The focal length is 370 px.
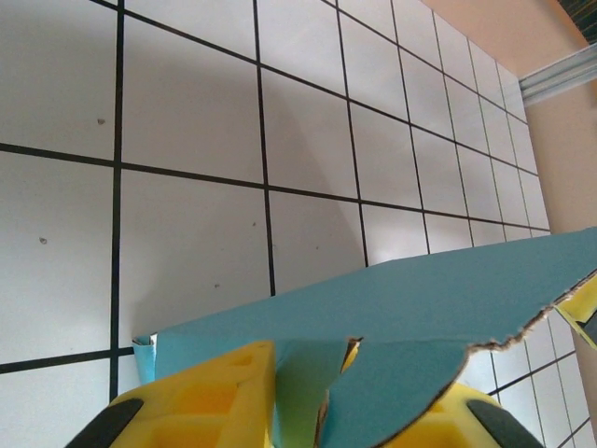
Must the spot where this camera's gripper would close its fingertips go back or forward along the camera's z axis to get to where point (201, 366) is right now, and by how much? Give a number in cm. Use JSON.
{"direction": "back", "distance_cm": 1.7}

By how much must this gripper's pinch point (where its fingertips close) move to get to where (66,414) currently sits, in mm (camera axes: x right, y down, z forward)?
(-107, 53, 74)

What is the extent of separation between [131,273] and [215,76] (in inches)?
5.80

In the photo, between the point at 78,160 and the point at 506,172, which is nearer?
the point at 78,160

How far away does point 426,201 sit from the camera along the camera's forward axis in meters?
0.400

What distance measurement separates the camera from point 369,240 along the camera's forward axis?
1.072 feet

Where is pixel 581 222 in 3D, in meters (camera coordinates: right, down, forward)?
(0.493, -0.006, 0.631)

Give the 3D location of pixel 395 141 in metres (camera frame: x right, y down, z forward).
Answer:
(0.104, -0.088, 0.385)

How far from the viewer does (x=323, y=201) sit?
30.0 cm

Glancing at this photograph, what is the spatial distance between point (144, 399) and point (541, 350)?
599mm

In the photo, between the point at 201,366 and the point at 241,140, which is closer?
the point at 201,366

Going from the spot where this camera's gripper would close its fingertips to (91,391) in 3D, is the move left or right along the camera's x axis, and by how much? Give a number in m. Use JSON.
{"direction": "left", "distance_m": 0.100}

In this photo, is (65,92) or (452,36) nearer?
(65,92)

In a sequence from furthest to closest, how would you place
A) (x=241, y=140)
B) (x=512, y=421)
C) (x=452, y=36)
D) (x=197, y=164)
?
1. (x=452, y=36)
2. (x=241, y=140)
3. (x=197, y=164)
4. (x=512, y=421)

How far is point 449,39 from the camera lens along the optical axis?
1.728ft

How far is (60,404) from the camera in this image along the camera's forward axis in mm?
167

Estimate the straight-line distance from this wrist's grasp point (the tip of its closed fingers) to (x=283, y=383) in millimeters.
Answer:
8

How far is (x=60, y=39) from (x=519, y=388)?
56.0 centimetres

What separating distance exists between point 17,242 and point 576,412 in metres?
0.715

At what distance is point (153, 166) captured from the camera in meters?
0.217

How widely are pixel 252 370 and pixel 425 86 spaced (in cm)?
45.8

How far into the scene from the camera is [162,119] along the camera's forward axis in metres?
0.226

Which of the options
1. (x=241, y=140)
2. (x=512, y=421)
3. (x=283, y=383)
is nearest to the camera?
(x=512, y=421)

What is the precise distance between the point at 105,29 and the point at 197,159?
0.090 metres

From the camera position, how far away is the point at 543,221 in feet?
2.054

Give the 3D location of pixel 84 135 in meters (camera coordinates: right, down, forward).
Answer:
(-0.114, -0.048, 0.196)

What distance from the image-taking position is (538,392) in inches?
18.85
